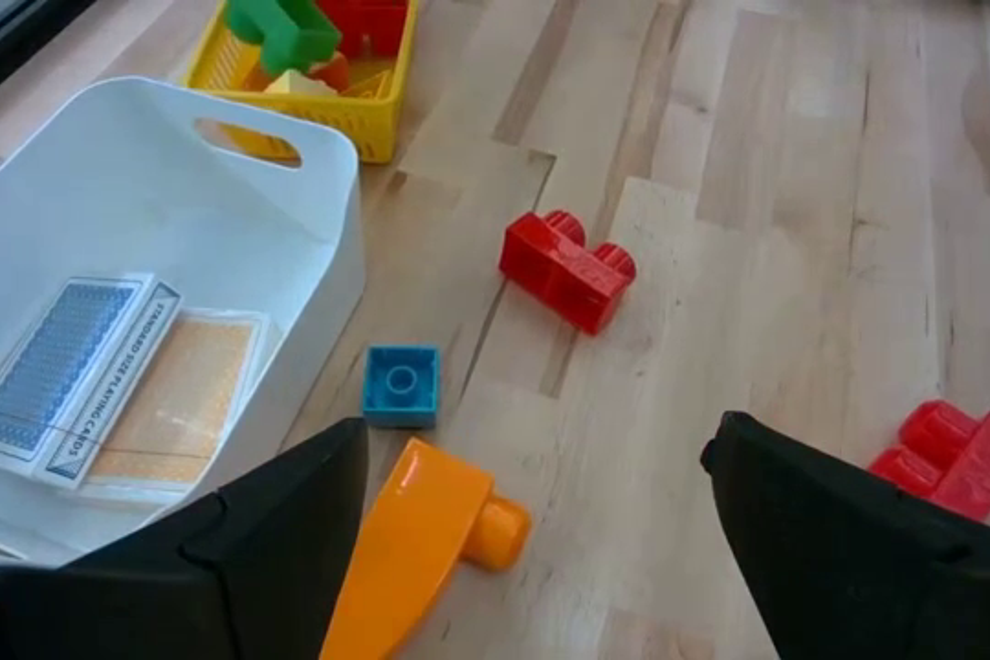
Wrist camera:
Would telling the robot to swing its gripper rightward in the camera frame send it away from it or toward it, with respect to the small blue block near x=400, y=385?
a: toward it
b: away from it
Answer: b
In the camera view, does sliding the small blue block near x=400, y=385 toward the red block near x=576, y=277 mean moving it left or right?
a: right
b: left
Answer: a
